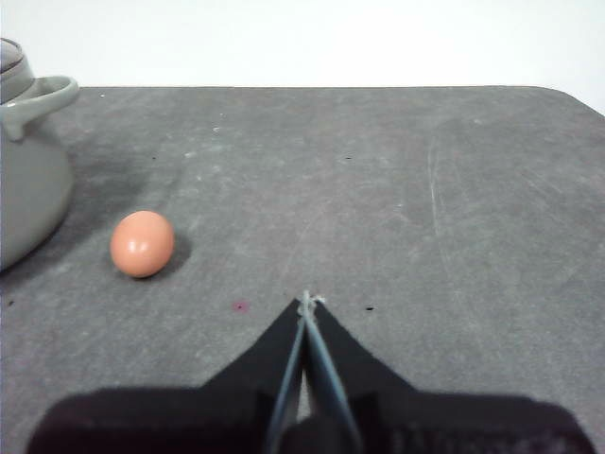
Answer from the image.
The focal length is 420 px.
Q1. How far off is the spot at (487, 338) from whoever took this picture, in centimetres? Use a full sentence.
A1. From the lens, the spot at (487, 338) is about 27.0 centimetres away.

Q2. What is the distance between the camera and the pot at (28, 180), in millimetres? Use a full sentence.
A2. The estimated depth of the pot at (28, 180) from the camera is 303 millimetres.

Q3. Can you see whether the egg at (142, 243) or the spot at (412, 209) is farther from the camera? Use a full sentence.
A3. In terms of distance to the camera, between the egg at (142, 243) and the spot at (412, 209) the larger belongs to the spot at (412, 209).

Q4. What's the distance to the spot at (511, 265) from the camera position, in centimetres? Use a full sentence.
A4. The distance between the lens and the spot at (511, 265) is 32.9 centimetres.

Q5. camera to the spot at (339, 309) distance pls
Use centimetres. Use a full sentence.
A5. From where the picture was taken, the spot at (339, 309) is about 29.0 centimetres away.

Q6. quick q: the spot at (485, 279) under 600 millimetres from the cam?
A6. Yep

